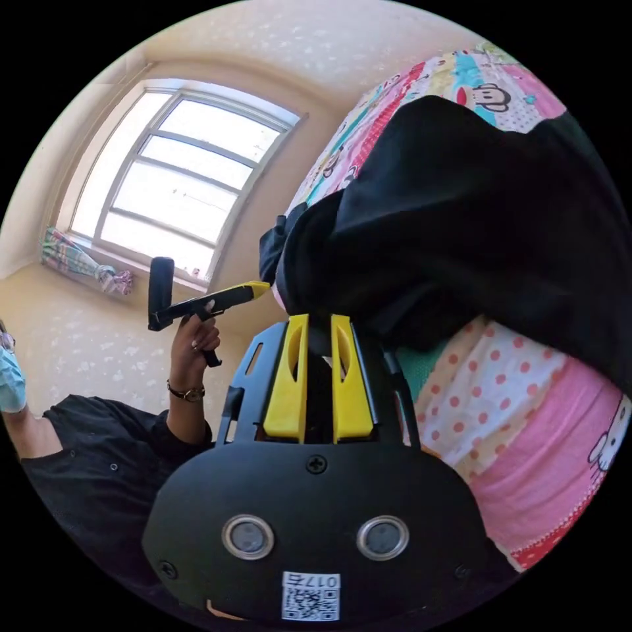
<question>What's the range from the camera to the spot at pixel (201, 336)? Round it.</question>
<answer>Approximately 27 cm.</answer>
